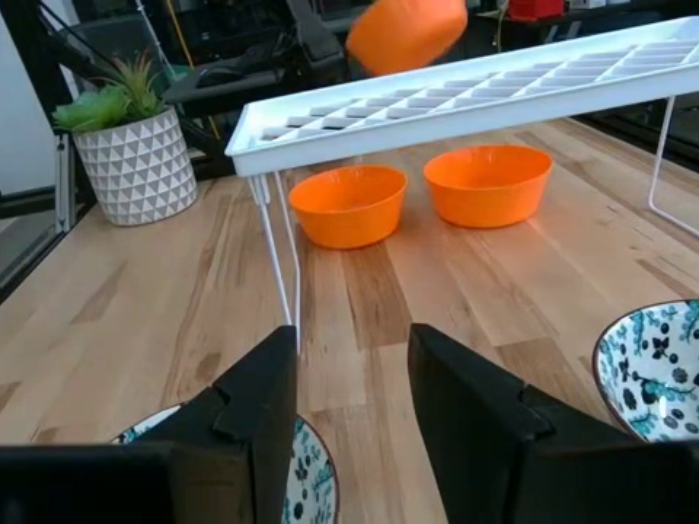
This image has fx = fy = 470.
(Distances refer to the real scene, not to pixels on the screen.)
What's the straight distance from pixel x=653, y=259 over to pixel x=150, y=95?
About 57.5 centimetres
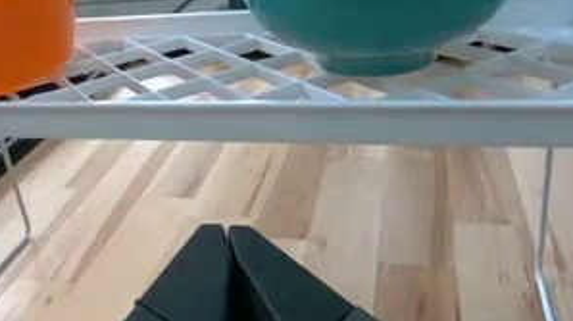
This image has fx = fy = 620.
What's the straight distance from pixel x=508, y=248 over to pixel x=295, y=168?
About 16.8 centimetres
